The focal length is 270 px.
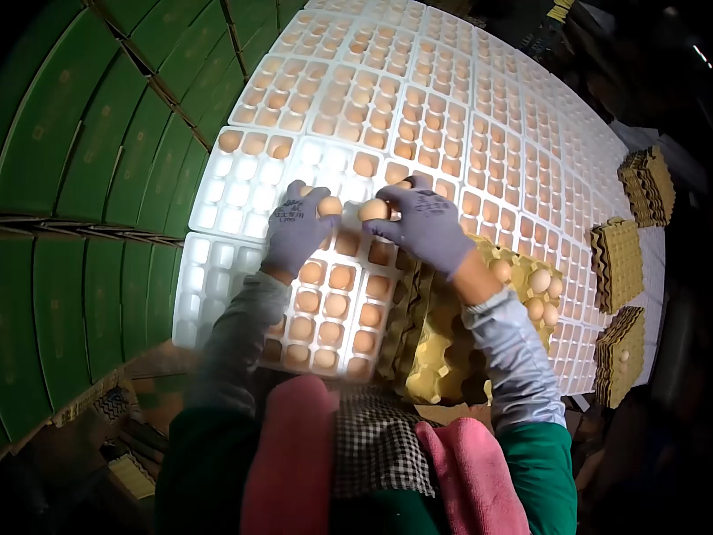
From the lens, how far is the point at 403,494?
0.552 ft

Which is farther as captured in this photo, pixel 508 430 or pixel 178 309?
pixel 178 309

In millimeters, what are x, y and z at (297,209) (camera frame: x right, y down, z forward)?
(-85, -84, 383)

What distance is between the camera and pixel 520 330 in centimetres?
26.0

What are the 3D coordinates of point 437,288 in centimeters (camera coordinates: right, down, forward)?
(11.7, 3.0, 38.6)

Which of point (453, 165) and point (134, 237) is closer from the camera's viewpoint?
point (134, 237)

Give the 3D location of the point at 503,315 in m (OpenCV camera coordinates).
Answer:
(0.154, 0.049, 0.255)

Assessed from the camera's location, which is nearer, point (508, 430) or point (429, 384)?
point (508, 430)

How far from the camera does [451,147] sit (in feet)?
1.977

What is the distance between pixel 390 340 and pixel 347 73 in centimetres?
62.7

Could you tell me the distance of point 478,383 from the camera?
39.6cm

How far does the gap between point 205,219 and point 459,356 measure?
0.538 metres

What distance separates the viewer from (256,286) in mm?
332

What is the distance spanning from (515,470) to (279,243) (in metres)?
0.410

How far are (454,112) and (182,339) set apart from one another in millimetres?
875

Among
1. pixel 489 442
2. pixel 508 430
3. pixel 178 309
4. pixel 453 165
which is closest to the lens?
pixel 489 442

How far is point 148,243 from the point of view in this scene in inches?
14.03

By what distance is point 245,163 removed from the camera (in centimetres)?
51.3

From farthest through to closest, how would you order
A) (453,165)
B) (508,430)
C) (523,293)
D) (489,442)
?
1. (453,165)
2. (523,293)
3. (508,430)
4. (489,442)

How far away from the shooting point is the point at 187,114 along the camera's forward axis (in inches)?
13.74

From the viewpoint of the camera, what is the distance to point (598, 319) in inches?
26.67

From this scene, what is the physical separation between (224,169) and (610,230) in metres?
1.104

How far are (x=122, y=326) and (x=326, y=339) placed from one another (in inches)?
15.89
